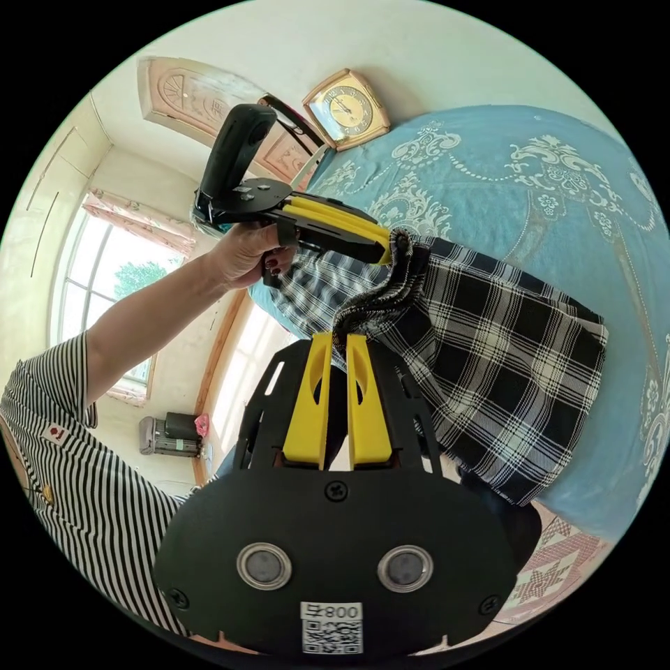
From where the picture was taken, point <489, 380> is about 17.9 centimeters away.
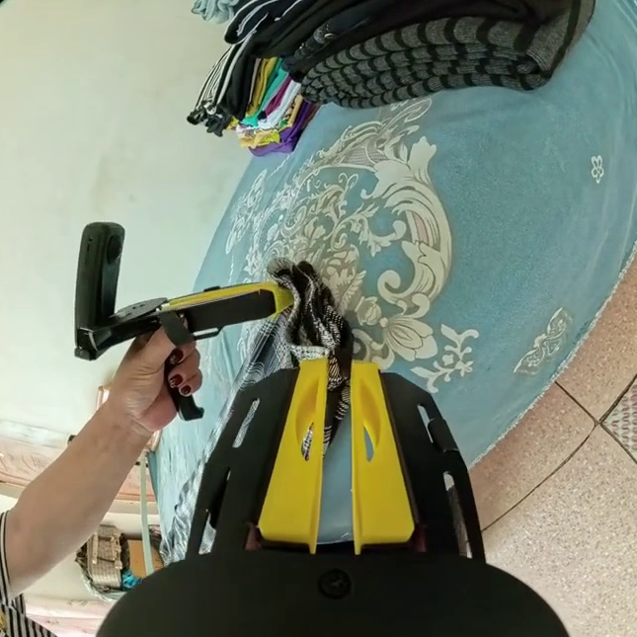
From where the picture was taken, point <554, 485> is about 38.4 centimeters away.
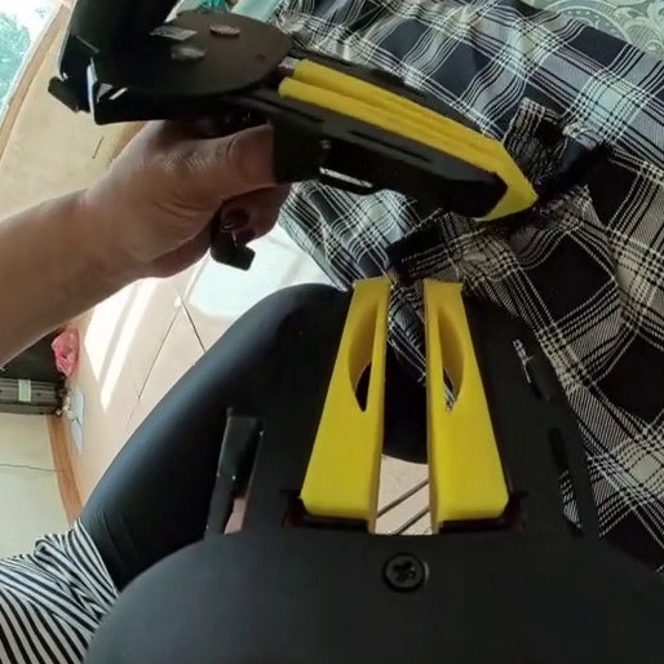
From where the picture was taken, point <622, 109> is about 14.5 centimeters away.
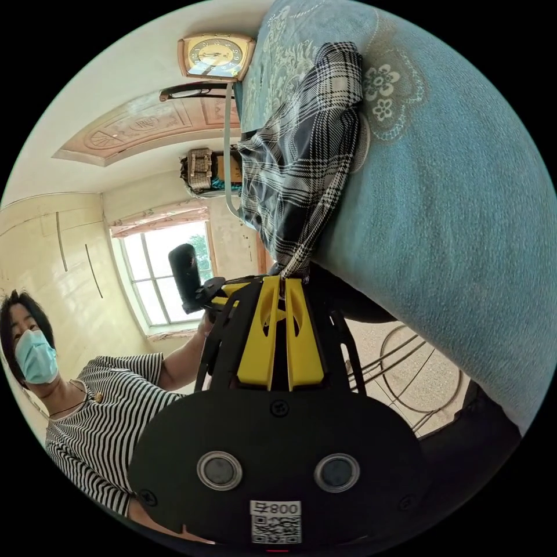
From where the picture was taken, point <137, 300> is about 291.7 centimeters away.
